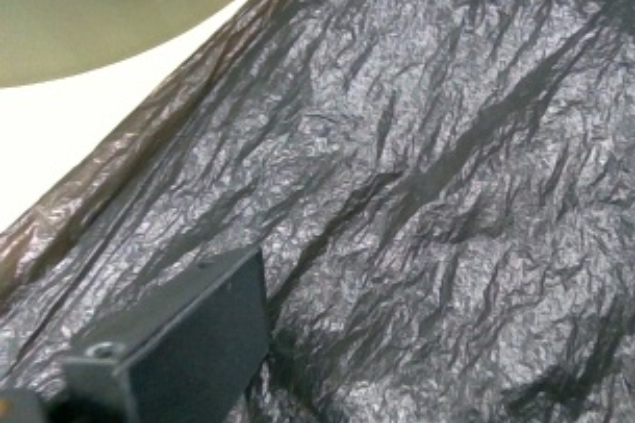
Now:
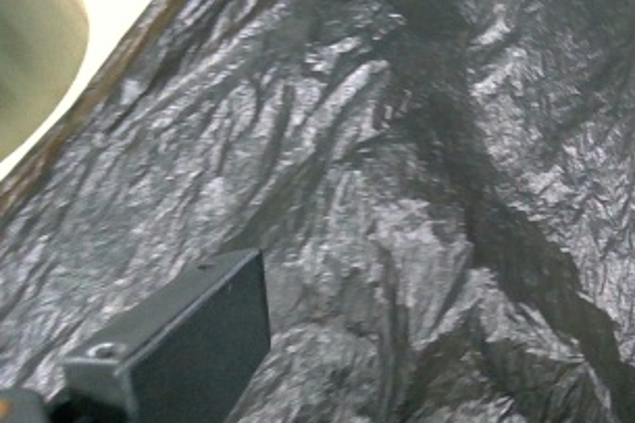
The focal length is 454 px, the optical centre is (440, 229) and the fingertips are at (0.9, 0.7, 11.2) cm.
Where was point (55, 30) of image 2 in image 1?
out of view
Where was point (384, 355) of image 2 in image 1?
out of view
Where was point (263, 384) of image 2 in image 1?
[562, 265]
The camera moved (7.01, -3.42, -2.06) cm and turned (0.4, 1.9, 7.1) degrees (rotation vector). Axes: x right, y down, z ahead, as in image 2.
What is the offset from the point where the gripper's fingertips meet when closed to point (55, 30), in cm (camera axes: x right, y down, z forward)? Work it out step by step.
Match in image 1: out of view, so can't triangulate
Depth: about 17.7 cm
Right of the camera: about -15.2 cm
Down from the camera: about -7.8 cm
From the fingertips = (right, down, depth) - fingertips = (-15.2, -7.8, 17.7) - (0.9, 0.7, 11.2) = (-16.1, -8.5, 6.5) cm
Between the fingers? no
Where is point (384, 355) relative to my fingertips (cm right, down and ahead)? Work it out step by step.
Match in image 1: out of view, so can't triangulate
Depth: about 12.5 cm
Right of the camera = (x - centre x) * depth / focal length = (384 - 440) * 12.5 / 454 = -1.5 cm
Down from the camera = (y - centre y) * depth / focal length = (355 - 229) * 12.5 / 454 = 3.5 cm
From the fingertips = (right, down, depth) - fingertips = (-1.5, 3.5, 12.5) - (0.9, 0.7, 11.2) = (-2.4, 2.8, 1.3) cm
Between the fingers? no
